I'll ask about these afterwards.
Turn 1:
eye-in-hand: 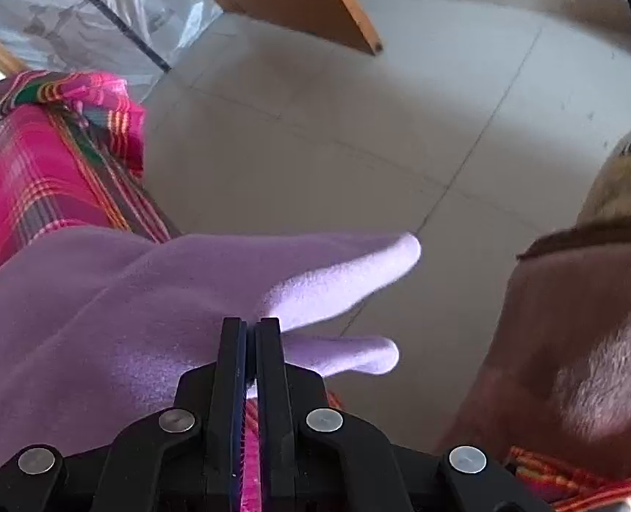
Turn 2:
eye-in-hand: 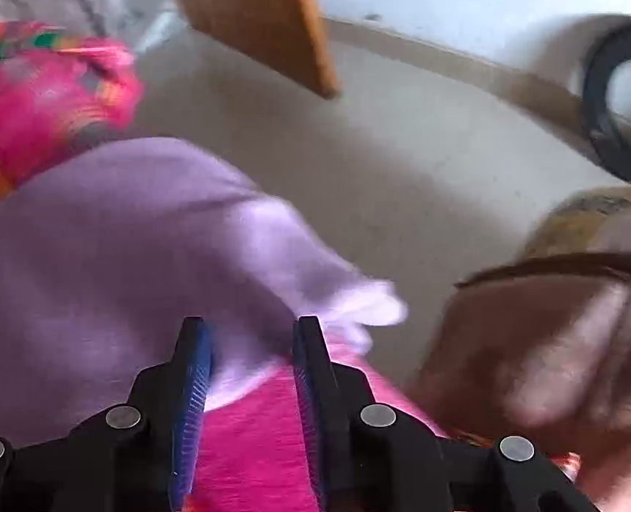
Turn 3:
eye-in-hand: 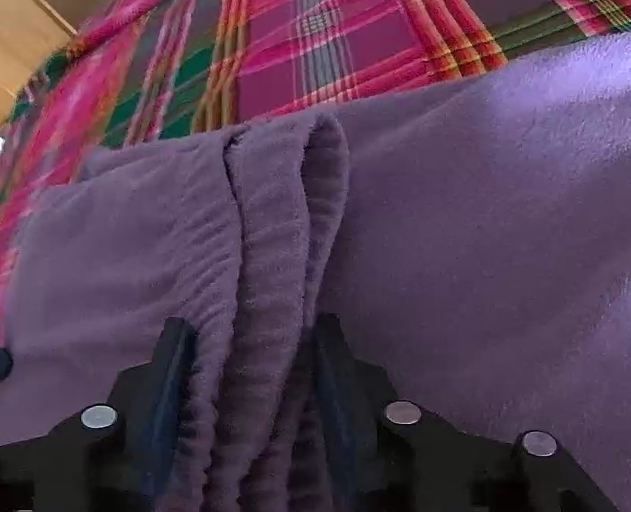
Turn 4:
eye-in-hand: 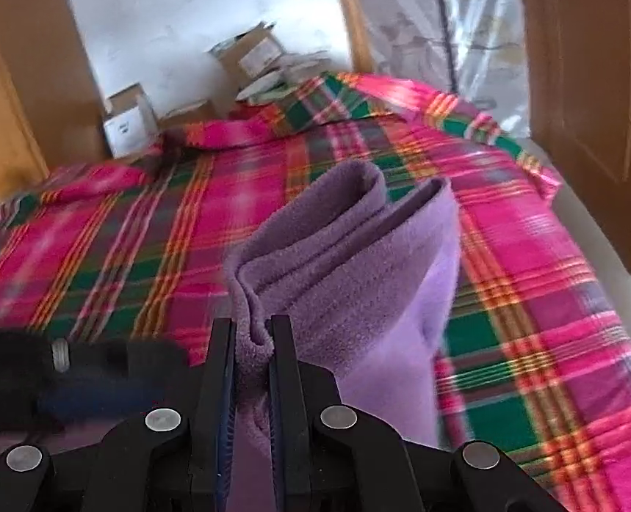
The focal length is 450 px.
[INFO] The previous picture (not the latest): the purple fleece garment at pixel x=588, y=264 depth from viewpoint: 3.9 in
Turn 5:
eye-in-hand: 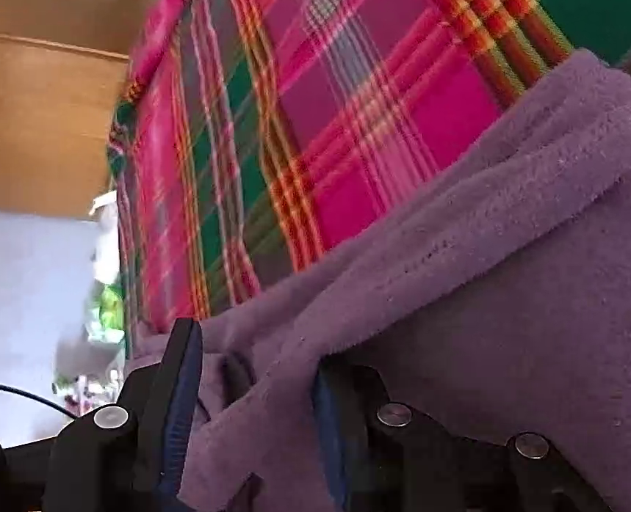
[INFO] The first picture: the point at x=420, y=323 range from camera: 32.3 in
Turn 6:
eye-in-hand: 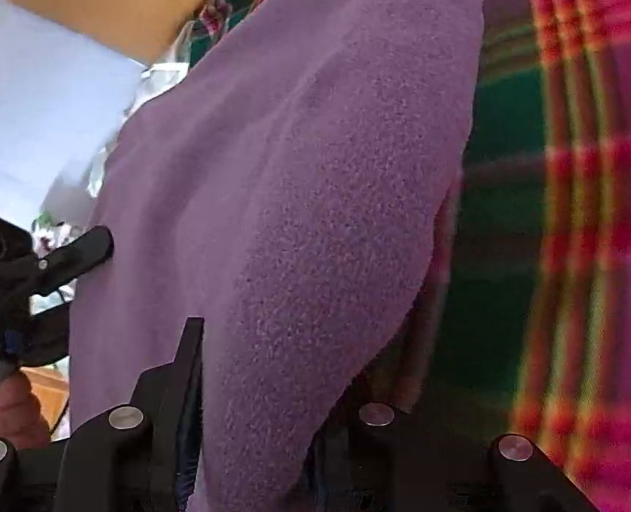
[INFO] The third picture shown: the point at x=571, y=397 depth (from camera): 3.5 in
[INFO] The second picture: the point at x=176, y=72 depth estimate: 64.8 in
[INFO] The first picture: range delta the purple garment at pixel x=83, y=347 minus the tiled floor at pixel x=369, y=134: -37.6 in
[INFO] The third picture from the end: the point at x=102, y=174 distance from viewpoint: 26.0 in
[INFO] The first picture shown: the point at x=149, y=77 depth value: 70.7 in
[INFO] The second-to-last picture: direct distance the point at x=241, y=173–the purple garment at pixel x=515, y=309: 8.4 in
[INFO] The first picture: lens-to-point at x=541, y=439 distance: 11.2 in
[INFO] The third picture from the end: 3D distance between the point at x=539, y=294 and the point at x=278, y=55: 49.9 in
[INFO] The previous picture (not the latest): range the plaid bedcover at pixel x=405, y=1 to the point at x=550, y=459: 6.6 in
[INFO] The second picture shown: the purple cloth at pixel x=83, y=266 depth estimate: 5.9 in
